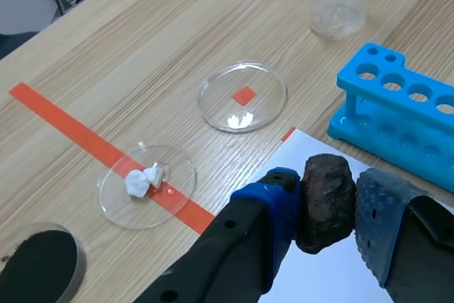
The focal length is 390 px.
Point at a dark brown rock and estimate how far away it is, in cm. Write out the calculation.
Location: (327, 201)
Opposite edges: (302, 202), (353, 207)
Apparent span = sqrt((353 - 302)^2 + (207 - 202)^2) = 51 px
True span ≈ 1.6 cm
Depth = focal length * true span / apparent span = 390 * 1.6 / 51 = 12.2 cm
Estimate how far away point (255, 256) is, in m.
0.105
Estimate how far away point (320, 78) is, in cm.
40.6
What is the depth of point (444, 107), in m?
0.347
